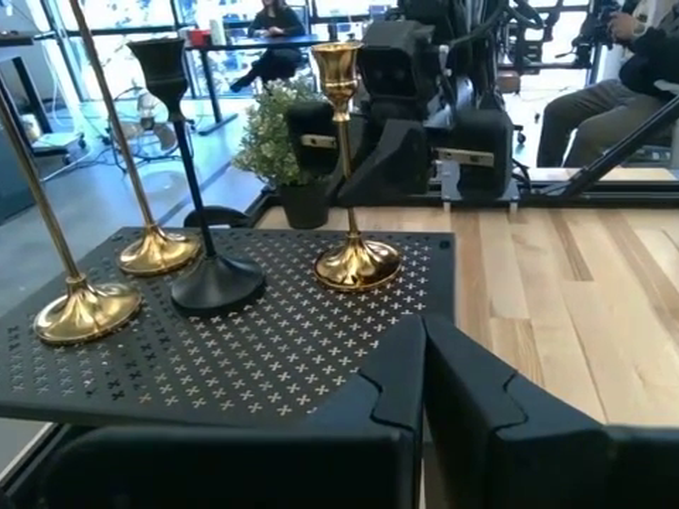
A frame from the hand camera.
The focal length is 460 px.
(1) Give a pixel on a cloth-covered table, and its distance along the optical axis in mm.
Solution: Cloth-covered table not visible.
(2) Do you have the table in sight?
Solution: Yep.
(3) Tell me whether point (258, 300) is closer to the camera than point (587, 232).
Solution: Yep.
